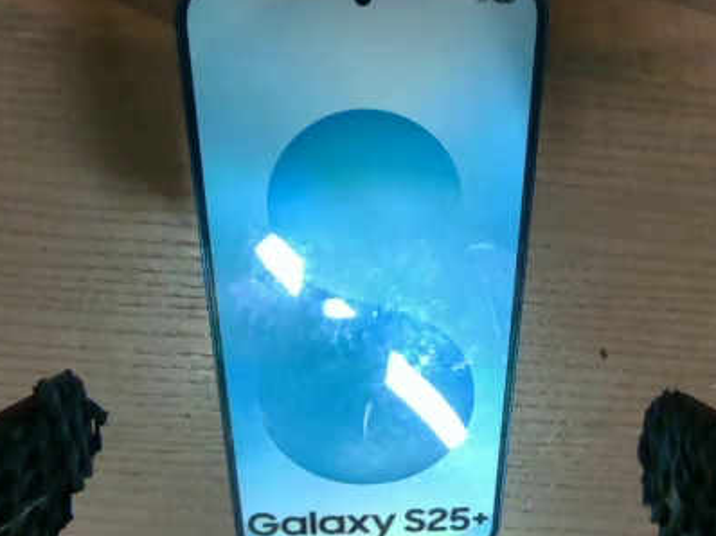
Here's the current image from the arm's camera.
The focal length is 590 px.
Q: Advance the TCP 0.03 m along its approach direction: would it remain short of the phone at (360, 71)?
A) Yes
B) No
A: A
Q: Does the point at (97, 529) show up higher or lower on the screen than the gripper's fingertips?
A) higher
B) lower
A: B
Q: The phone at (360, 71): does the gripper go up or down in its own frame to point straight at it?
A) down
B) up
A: B
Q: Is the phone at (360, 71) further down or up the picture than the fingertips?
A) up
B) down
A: A
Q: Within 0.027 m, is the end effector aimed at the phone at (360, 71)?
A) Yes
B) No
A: B
